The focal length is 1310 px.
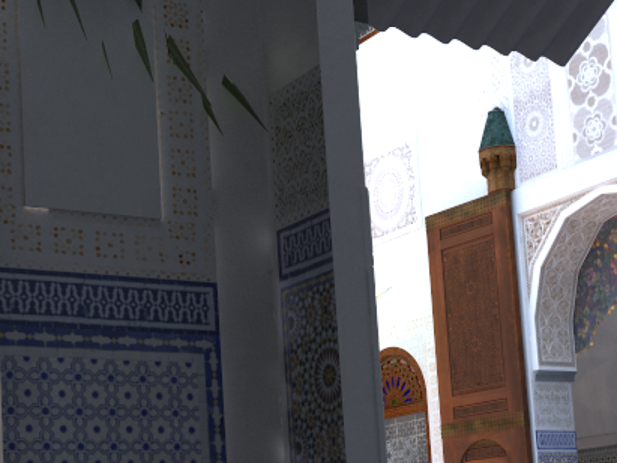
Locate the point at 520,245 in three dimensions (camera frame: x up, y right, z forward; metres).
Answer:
(-0.08, 1.06, 6.81)

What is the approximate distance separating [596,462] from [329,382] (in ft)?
24.4

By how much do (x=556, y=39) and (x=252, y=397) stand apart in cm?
205

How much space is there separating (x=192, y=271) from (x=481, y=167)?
4814 mm

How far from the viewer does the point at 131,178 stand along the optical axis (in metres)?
2.29

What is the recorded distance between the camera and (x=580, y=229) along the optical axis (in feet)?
22.0

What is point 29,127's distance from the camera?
7.25 ft

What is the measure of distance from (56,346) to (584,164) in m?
4.71

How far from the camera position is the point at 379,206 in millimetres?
7832

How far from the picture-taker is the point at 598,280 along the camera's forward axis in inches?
266

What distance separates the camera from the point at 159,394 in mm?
2228

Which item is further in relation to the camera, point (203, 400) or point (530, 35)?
point (530, 35)

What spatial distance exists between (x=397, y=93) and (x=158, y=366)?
5705 mm

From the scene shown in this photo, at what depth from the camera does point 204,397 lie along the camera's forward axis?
2276 mm

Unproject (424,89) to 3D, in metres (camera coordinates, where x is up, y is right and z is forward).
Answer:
(0.78, 0.64, 7.60)

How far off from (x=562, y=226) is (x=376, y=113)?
1.71 metres

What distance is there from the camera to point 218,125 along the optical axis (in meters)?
2.40

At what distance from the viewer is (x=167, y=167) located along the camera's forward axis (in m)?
2.35

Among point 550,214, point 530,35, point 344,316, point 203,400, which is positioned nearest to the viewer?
point 344,316

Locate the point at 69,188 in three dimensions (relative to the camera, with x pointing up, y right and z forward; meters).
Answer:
(0.07, -0.40, 2.22)

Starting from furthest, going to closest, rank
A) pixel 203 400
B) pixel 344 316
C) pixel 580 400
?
pixel 580 400, pixel 203 400, pixel 344 316

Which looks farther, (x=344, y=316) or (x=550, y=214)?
(x=550, y=214)

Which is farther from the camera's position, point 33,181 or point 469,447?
point 469,447
